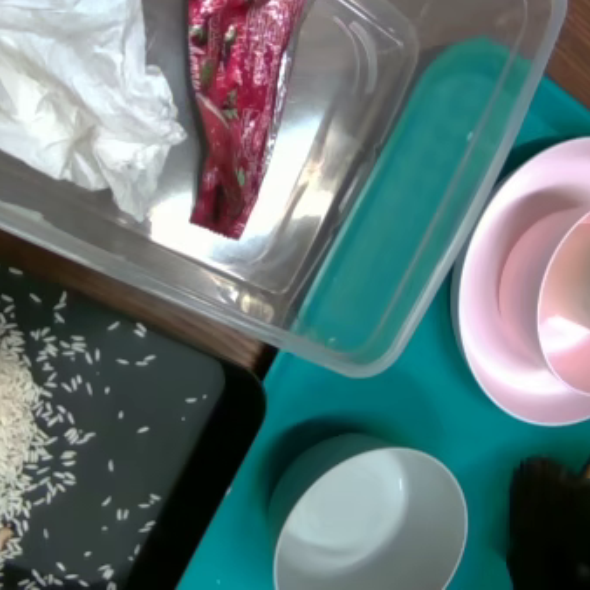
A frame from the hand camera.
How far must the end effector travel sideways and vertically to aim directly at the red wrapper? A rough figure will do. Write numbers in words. Right zero centimetres, up seven centimetres
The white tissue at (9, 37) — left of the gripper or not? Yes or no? Yes
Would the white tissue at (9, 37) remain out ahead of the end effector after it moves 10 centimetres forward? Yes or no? Yes
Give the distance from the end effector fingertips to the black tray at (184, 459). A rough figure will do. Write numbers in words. Twenty-four centimetres
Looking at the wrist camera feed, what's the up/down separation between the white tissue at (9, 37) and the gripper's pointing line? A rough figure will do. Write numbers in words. Up six centimetres
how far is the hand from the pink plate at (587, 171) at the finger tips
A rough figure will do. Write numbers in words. Thirty-six centimetres
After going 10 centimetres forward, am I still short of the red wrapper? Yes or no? Yes
